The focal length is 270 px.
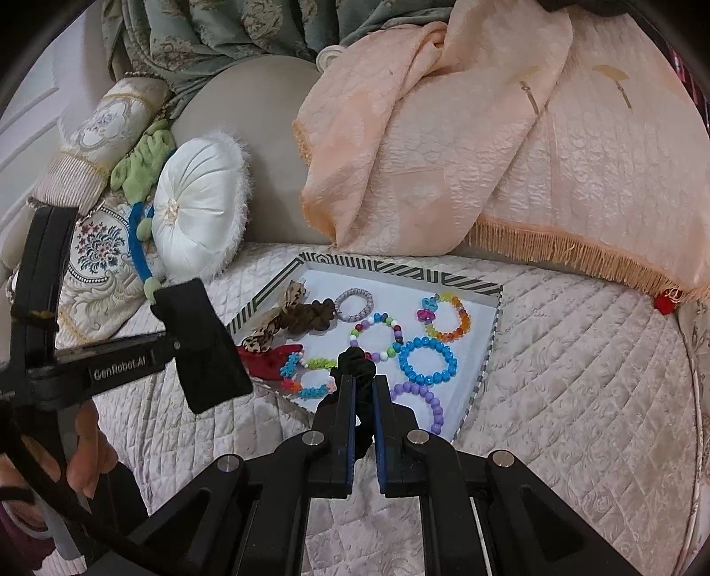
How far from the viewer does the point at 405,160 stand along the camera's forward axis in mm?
360

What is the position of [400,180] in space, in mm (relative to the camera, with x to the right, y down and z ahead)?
(67, -205, 381)

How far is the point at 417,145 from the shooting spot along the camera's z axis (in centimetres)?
33.9

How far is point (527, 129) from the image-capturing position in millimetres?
235

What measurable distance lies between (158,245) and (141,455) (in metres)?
0.556

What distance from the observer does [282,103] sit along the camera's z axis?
0.421m

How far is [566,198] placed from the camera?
0.259 metres

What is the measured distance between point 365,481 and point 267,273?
430 mm

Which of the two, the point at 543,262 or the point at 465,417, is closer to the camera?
the point at 465,417

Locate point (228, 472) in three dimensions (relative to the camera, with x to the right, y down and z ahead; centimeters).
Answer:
(-3.6, 4.4, 6.1)

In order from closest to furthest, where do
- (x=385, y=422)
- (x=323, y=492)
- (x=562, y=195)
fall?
(x=323, y=492)
(x=385, y=422)
(x=562, y=195)

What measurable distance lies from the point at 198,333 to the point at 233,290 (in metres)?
0.359

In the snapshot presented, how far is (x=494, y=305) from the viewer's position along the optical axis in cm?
31.6

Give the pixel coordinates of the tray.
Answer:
(484, 355)

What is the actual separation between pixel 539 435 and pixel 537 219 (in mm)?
270

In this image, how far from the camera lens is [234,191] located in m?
0.489

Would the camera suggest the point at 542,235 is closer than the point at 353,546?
No

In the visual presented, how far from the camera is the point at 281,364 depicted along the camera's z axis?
30.5 centimetres
